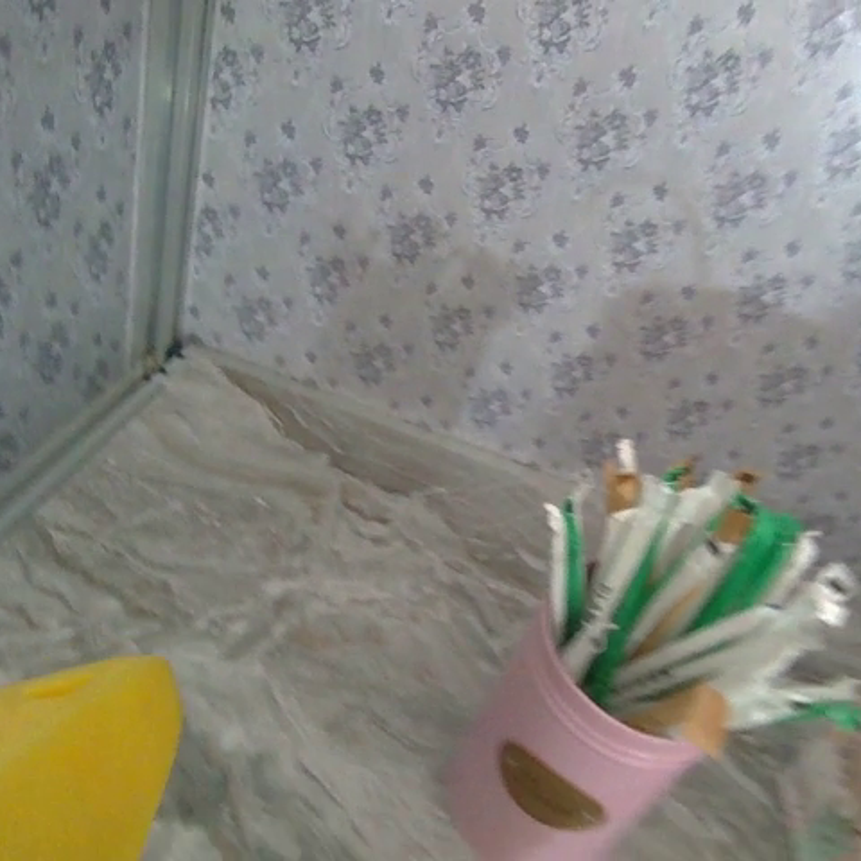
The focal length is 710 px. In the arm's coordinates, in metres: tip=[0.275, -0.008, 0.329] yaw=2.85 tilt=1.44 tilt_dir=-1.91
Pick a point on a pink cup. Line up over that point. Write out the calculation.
Pink cup: pixel (551, 779)
Where the gripper would land: below the image
Offset right in the image ≈ 0.092 m
Offset up in the image ≈ 0.124 m
Image right, in the arm's axes = (cos(yaw), sin(yaw)) = (cos(2.85), sin(2.85)) = (-0.958, 0.287)
Image up, in the arm's axes = (-sin(yaw), cos(yaw)) = (-0.287, -0.958)
Move = offset right · image right + offset up · image up = 0.092 · (-0.958, 0.287) + 0.124 · (-0.287, -0.958) = (-0.124, -0.092) m
New position = tip + move = (0.275, -0.008) + (-0.124, -0.092) = (0.151, -0.100) m
Length of the move = √((-0.124)² + (-0.092)²) = 0.154 m
Lined up before the move (within 0.02 m)? 0.154 ≥ 0.02, so no
